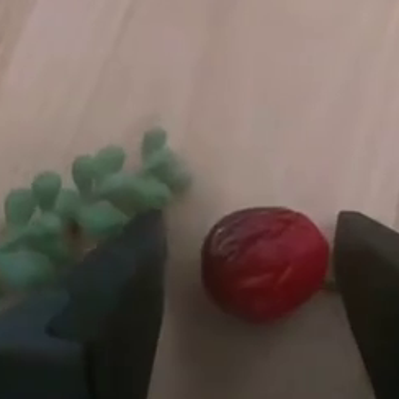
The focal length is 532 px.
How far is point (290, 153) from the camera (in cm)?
11.0
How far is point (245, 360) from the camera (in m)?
0.099
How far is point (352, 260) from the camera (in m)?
0.096
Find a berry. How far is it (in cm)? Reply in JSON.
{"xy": [265, 262], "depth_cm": 9.1}
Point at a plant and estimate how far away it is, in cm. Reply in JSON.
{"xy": [5, 238], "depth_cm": 10.6}
